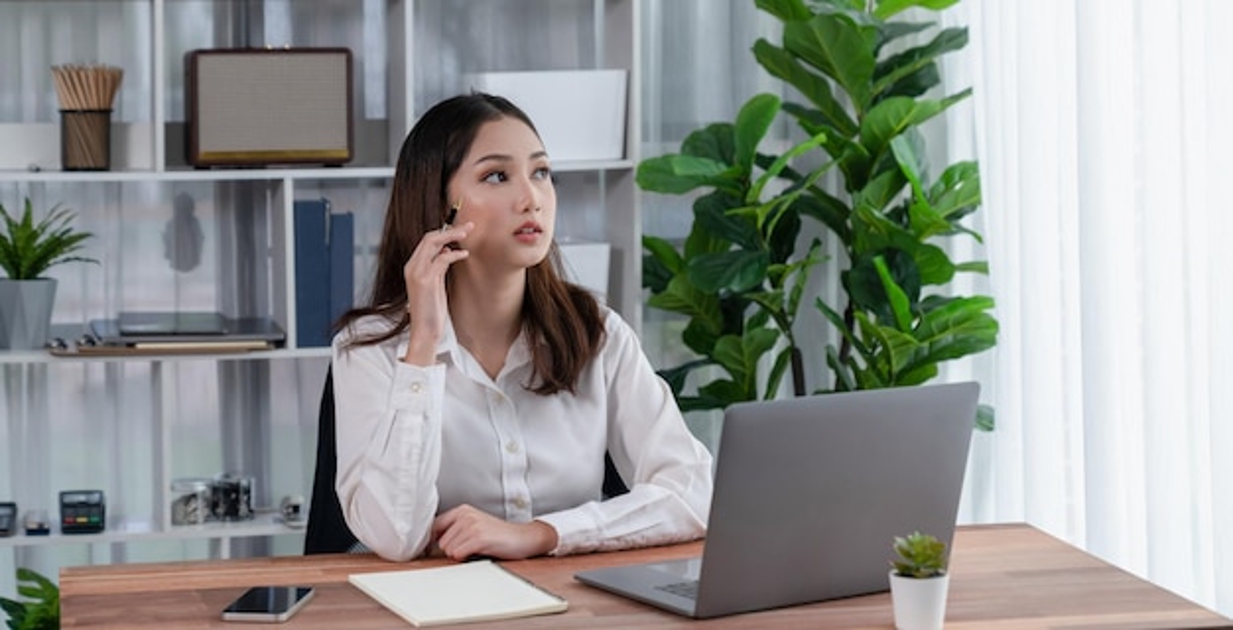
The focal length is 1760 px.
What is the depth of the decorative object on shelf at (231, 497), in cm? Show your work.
Edges: (231, 474), (231, 520)
True size ≈ 10.1 cm
Size in pixels = 520 − 474 = 46 px
Distance = focal length × true size / size in pixels = 1760 × 10.1 / 46 = 386.4 cm
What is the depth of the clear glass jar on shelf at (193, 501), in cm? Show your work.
Edges: (190, 478), (190, 525)
True size ≈ 10.1 cm
Size in pixels = 525 − 478 = 47 px
Distance = focal length × true size / size in pixels = 1760 × 10.1 / 47 = 378.2 cm
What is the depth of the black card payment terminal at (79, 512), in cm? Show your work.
Edges: (59, 512), (105, 512)
True size ≈ 9.9 cm
Size in pixels = 105 − 59 = 46 px
Distance = focal length × true size / size in pixels = 1760 × 9.9 / 46 = 378.8 cm
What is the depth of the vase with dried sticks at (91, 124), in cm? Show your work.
Edges: (87, 64), (87, 171)
True size ≈ 22.1 cm
Size in pixels = 171 − 64 = 107 px
Distance = focal length × true size / size in pixels = 1760 × 22.1 / 107 = 363.5 cm
